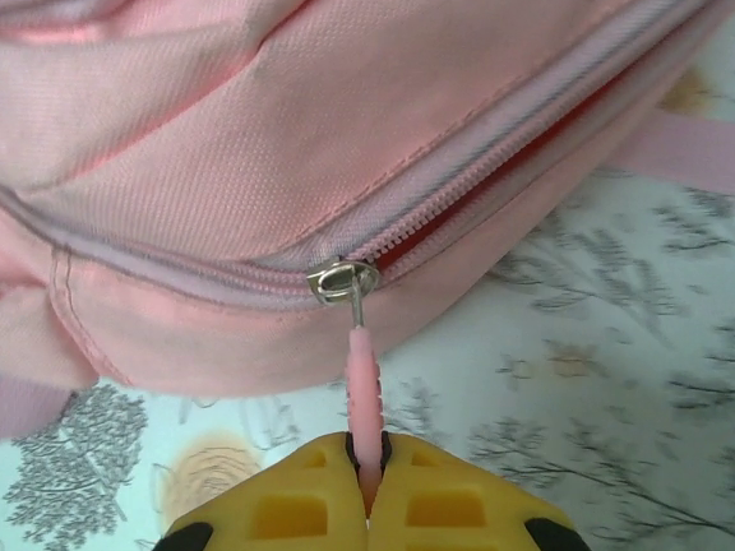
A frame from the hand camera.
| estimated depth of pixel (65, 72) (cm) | 8.6 |
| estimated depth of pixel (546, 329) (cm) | 15.7 |
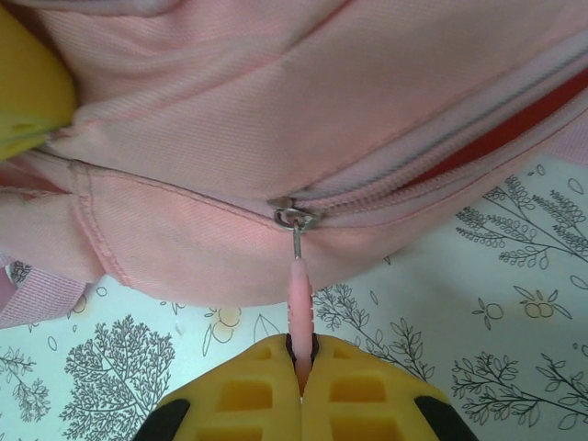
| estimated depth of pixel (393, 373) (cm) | 7.0 |
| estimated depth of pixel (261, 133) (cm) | 9.5 |
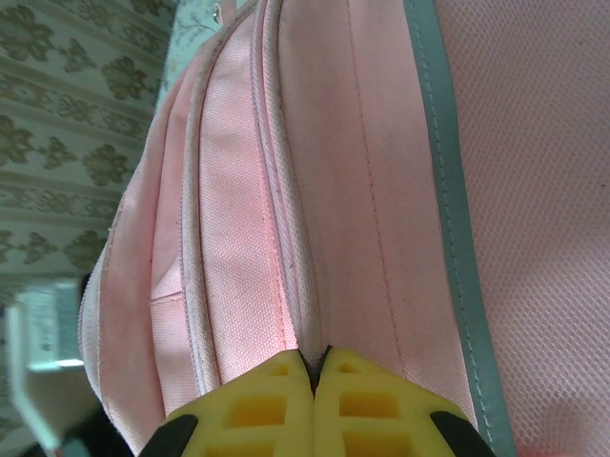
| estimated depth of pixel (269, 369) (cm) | 8.0 |
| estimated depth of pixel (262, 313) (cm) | 10.9 |
